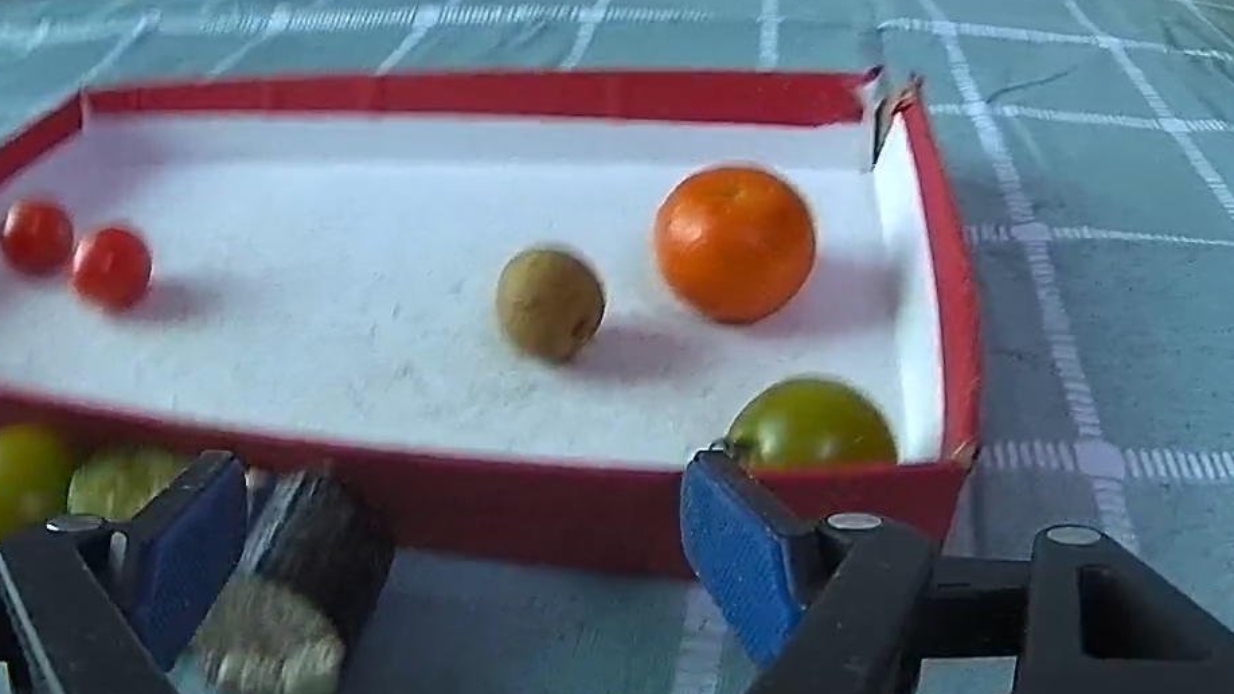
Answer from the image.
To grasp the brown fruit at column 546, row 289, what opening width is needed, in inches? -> 1.1
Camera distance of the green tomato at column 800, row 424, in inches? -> 7.2
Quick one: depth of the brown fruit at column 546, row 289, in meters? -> 0.250
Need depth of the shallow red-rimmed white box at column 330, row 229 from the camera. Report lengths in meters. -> 0.336
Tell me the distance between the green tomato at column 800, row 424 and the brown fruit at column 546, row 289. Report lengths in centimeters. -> 8.4
